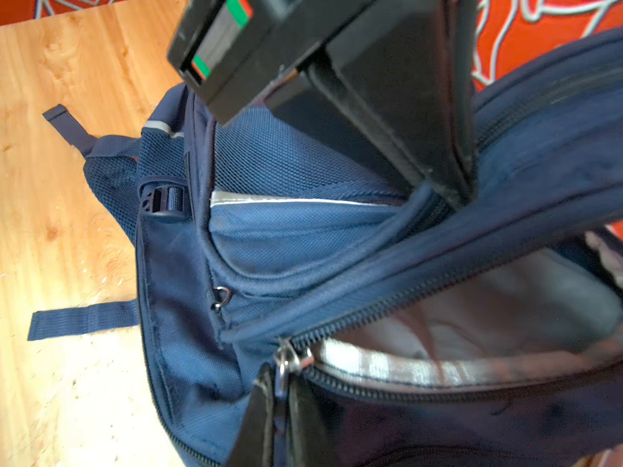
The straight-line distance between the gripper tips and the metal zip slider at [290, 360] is 17 millimetres.
